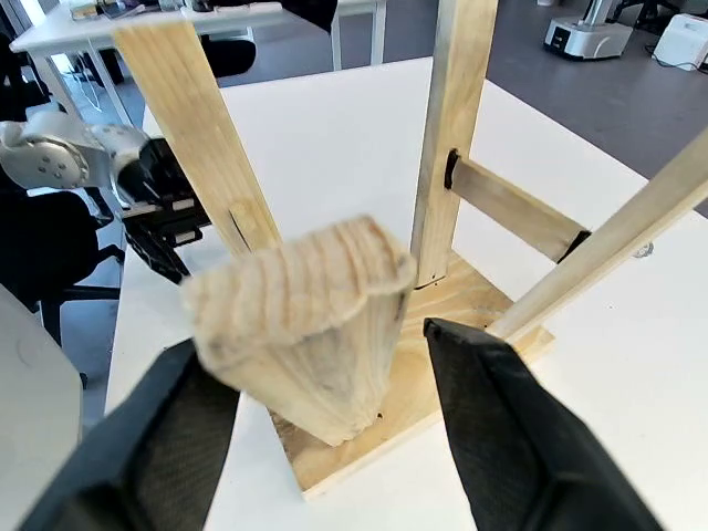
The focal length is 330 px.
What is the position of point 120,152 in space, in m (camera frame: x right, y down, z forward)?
(-0.201, -0.128, 0.298)

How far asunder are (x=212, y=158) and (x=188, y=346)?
119 millimetres

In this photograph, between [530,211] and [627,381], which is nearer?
[530,211]

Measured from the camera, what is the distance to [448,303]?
0.989ft

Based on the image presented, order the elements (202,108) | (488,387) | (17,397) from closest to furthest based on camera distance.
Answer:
(488,387) → (202,108) → (17,397)

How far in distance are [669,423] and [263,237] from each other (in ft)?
1.065

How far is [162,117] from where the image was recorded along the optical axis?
0.140 metres

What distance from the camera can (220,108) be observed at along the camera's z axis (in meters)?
0.148

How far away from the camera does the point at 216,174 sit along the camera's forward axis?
0.165 meters

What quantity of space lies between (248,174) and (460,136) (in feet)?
0.434

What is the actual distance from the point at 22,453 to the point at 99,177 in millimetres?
235

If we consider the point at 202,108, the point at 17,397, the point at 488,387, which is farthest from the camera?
the point at 17,397

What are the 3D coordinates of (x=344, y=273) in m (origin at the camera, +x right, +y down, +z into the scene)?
(-0.001, -0.005, 0.072)

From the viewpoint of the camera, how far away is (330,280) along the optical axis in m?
0.071

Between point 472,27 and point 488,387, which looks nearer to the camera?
point 488,387

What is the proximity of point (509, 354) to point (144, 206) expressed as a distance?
30.4cm

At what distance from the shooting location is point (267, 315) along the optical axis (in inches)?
2.69

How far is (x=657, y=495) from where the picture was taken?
223 mm

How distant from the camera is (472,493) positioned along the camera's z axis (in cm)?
7.3

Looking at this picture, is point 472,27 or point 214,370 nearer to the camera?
point 214,370

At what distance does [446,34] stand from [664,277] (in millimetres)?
328

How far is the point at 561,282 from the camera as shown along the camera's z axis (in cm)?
16.0

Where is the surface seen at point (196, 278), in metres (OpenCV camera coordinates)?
(-0.034, -0.004, 0.076)
